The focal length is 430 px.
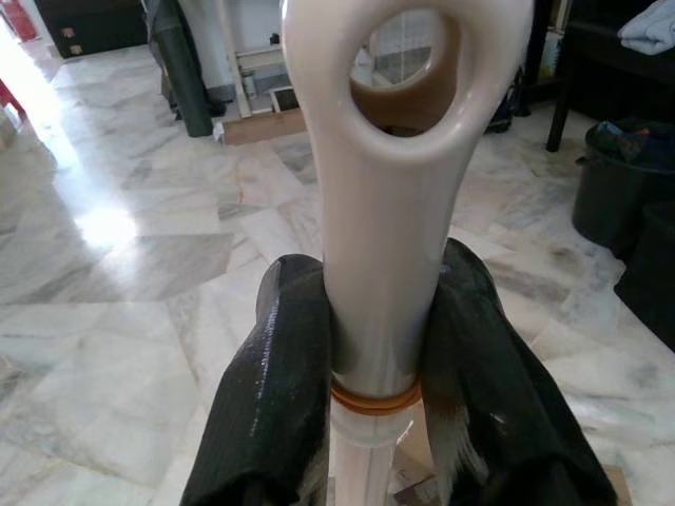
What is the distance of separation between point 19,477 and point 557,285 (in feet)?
4.26

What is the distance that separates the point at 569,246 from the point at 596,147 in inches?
11.10

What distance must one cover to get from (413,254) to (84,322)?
1326mm

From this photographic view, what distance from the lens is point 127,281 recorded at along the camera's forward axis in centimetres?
128.2

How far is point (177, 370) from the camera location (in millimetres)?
1024

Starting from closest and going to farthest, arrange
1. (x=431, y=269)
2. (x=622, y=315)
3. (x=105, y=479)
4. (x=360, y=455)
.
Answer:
(x=431, y=269)
(x=360, y=455)
(x=105, y=479)
(x=622, y=315)

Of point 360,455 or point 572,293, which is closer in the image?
point 360,455

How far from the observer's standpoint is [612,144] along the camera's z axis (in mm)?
1145

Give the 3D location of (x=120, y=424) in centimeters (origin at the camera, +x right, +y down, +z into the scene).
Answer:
(-47.8, 37.7, 93.3)

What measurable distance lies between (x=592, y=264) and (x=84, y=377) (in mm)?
1344

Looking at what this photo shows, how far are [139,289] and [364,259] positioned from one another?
1.33 metres

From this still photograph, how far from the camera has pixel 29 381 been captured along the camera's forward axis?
1.04m

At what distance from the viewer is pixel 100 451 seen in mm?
891

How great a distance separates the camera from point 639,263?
100.9cm

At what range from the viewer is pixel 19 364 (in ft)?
3.55

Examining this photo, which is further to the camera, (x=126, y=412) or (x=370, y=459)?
(x=126, y=412)

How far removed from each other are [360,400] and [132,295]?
1.30 metres

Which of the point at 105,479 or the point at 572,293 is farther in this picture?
the point at 572,293

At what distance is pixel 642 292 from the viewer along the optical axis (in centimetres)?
101.1

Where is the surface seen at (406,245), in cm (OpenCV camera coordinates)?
(1.0, -0.1, 6.7)

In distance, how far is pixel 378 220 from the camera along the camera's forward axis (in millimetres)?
64

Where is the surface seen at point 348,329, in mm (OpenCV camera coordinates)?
(1, 14, 79)

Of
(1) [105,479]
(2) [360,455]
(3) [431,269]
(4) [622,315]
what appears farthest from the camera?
(4) [622,315]
